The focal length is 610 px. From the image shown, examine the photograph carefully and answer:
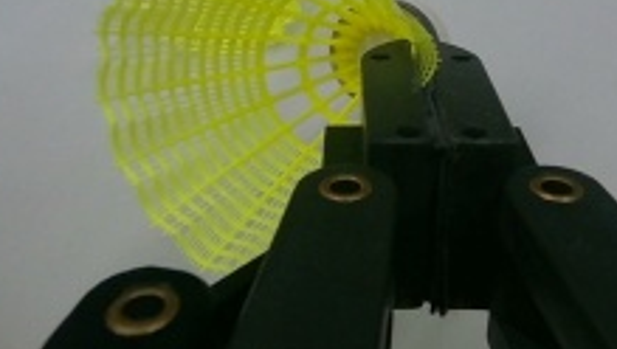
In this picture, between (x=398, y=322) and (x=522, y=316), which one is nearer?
(x=522, y=316)

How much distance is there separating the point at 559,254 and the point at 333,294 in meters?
0.025

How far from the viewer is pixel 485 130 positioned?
0.279 feet

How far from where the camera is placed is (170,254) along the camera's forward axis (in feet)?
0.596

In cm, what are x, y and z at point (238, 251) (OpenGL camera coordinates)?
(-1.8, -2.0, -16.5)

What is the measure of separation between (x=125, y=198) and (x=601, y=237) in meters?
0.158

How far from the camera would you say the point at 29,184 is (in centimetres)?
20.9

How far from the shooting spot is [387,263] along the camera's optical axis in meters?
0.066

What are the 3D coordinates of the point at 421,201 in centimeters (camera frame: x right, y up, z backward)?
(1.6, -0.4, -8.7)

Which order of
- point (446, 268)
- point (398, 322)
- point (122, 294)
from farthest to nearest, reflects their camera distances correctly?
point (398, 322), point (446, 268), point (122, 294)

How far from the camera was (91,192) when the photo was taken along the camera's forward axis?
201mm

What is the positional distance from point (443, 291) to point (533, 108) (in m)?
0.111

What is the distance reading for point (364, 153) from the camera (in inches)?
3.46

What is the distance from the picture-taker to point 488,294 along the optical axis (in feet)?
0.289

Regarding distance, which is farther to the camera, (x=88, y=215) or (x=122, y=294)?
(x=88, y=215)

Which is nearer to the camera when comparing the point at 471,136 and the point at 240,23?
the point at 471,136

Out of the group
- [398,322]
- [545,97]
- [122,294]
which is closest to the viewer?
[122,294]

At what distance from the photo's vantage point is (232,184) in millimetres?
169

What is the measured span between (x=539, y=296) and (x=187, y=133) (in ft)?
0.387

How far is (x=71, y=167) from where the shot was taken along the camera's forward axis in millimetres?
209

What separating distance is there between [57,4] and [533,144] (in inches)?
8.03

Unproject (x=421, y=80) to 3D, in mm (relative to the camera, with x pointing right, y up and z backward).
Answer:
(20, 17, -106)

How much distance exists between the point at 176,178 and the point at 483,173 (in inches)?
4.07
